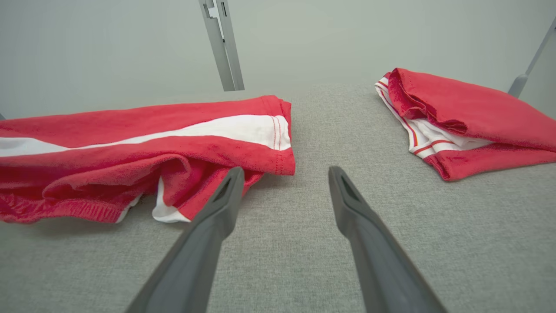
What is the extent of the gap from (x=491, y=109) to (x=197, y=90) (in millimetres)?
763

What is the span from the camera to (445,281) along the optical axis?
0.469ft

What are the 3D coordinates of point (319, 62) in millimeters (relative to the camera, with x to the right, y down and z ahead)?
(126, -291, 676)

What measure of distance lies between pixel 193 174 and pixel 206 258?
0.121 m

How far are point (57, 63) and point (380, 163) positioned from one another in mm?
1056

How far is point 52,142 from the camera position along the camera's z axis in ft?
0.637

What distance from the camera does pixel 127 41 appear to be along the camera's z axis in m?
0.663

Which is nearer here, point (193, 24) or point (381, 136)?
point (381, 136)

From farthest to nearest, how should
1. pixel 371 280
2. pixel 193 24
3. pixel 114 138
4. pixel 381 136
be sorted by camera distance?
pixel 193 24 > pixel 381 136 > pixel 114 138 > pixel 371 280

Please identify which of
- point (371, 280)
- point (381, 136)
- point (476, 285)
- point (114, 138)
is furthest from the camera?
point (381, 136)

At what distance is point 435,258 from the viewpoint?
15.4cm

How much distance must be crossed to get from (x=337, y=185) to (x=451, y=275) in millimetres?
128

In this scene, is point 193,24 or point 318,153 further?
point 193,24

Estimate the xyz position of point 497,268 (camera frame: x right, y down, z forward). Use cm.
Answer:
(15.4, 8.0, 14.5)

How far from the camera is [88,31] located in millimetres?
645

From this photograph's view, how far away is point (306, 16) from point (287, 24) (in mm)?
58

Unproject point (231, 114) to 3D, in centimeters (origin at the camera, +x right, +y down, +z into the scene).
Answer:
(-4.8, -4.1, 21.8)

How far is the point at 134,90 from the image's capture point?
76.8 centimetres

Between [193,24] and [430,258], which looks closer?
[430,258]

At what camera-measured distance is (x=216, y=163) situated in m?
0.176

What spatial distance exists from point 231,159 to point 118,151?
0.087 metres

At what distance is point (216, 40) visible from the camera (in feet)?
2.147

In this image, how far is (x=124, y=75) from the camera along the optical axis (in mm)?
734
